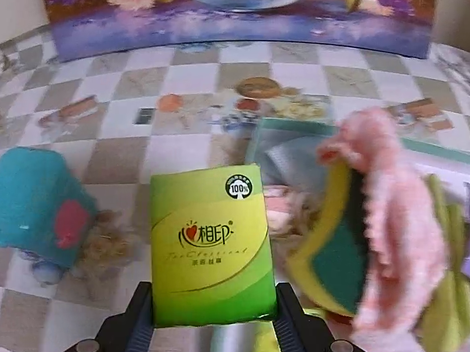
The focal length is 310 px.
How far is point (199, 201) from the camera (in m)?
0.121
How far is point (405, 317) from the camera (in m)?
0.145
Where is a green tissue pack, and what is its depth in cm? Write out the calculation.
Position in the image: (211, 247)
Edge pixels: (205, 169), (216, 324)
Size in the image = sqrt((216 - 205)**2 + (324 - 169)**2) = 155 px
Real size ~ 6.2 cm
Depth = focal length * real size / size in the image = 310 * 6.2 / 155 = 12.4 cm
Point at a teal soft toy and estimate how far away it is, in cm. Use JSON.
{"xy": [32, 202], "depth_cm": 19.4}
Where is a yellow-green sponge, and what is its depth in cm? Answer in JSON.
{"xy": [330, 252], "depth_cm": 17.8}
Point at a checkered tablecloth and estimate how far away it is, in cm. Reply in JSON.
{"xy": [116, 138], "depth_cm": 32.7}
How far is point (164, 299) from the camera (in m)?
0.111
